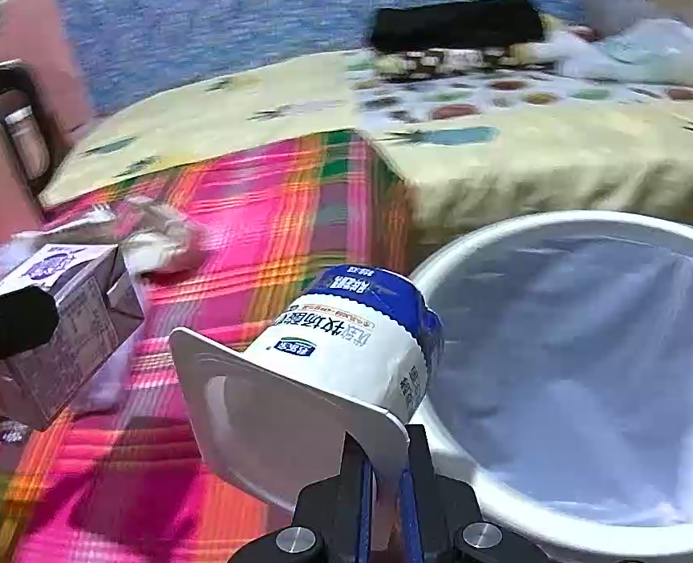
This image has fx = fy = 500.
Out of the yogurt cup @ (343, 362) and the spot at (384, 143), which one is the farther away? the spot at (384, 143)
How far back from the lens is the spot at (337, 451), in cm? 11.5 centimetres
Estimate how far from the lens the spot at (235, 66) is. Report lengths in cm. 142.9 centimetres
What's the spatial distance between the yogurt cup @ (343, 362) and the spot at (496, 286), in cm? 22.2 centimetres
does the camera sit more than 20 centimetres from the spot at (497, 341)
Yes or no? yes
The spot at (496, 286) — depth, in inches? 12.3 inches
